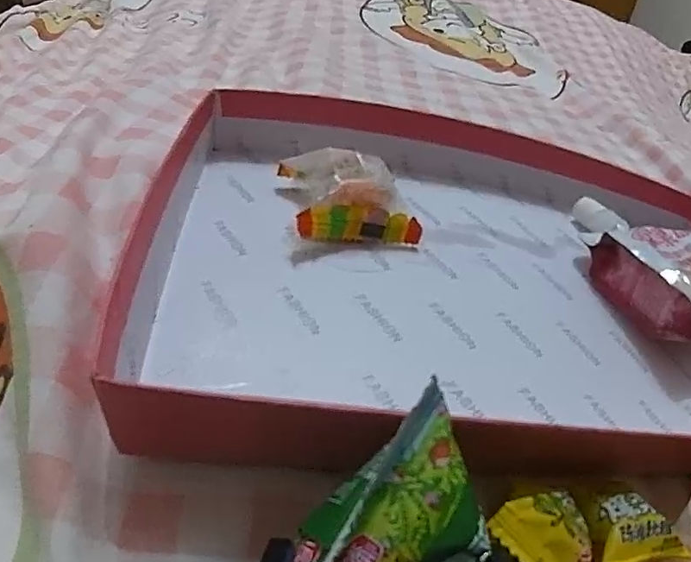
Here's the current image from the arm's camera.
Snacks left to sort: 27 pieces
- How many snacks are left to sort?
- There are 27 pieces left to sort.
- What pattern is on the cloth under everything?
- The cloth has a pink and white checked pattern with cartoon pictures on it.
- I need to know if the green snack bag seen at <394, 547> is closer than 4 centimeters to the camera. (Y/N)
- N.
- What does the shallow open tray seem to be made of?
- Cardboard
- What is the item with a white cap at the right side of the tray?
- A spouted pouch
